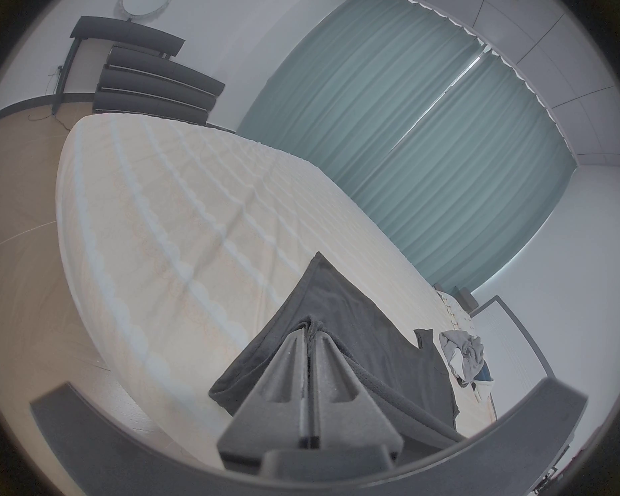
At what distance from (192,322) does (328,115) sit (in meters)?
1.955

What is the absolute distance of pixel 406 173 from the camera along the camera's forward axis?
1393mm

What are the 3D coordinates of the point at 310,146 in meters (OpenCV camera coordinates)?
(0.011, -1.050, 1.630)

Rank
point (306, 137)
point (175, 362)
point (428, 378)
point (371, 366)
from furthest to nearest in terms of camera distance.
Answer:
point (306, 137)
point (428, 378)
point (371, 366)
point (175, 362)

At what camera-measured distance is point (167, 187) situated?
0.203 metres

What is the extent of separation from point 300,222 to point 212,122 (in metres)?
2.178

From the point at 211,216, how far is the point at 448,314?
1.570 m

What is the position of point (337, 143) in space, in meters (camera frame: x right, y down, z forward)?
(0.276, -1.025, 1.533)

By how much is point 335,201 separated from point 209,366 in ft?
2.720

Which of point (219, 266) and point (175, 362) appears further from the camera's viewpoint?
point (219, 266)

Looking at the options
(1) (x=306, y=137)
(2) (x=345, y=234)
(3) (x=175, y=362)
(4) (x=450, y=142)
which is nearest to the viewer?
(3) (x=175, y=362)

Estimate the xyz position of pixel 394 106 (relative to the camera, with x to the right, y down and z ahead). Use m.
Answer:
(0.791, -1.304, 1.232)

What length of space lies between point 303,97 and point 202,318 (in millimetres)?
2134

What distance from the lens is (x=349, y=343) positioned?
231 millimetres

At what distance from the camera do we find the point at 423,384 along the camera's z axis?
280 millimetres

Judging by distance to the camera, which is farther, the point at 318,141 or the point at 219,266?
the point at 318,141

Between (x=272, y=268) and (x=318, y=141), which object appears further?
(x=318, y=141)

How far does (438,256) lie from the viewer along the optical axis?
1.495 metres

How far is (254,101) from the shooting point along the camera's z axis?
5.461ft

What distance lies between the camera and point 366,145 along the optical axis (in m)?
1.446

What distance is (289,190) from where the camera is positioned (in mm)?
524

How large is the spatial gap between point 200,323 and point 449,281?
211.4cm

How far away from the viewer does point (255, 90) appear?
60.72 inches
